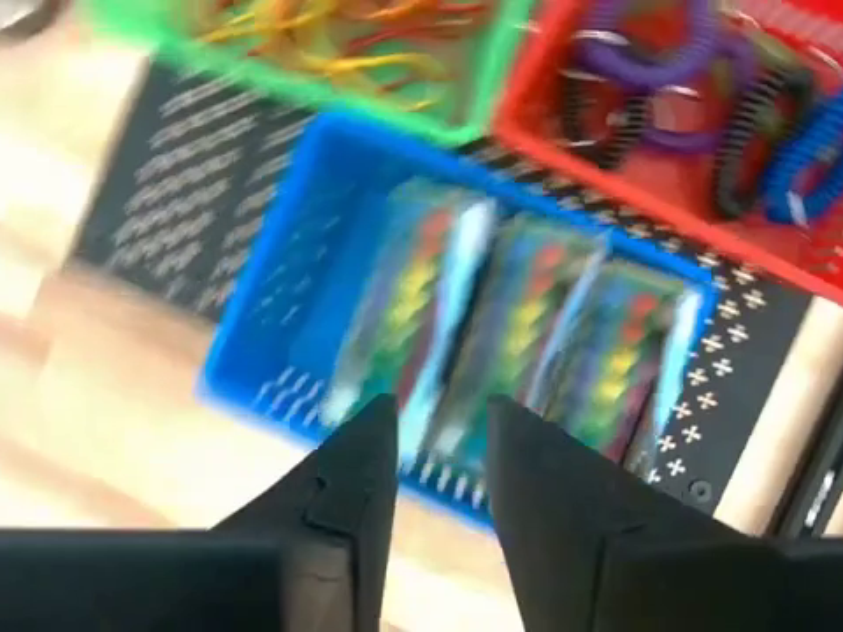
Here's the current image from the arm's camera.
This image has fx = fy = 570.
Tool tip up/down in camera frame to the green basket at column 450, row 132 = Up
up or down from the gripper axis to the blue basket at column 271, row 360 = Down
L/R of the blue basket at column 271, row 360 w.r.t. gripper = Left
